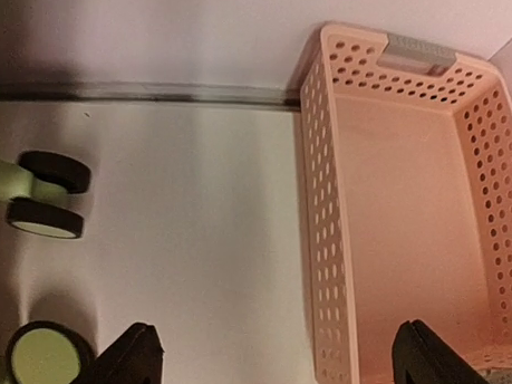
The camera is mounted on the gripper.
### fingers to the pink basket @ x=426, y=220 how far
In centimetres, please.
29.5 cm

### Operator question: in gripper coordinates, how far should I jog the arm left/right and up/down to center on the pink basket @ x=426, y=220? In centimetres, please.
14.5 cm right / 13.0 cm down

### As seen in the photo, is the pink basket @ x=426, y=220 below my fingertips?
no

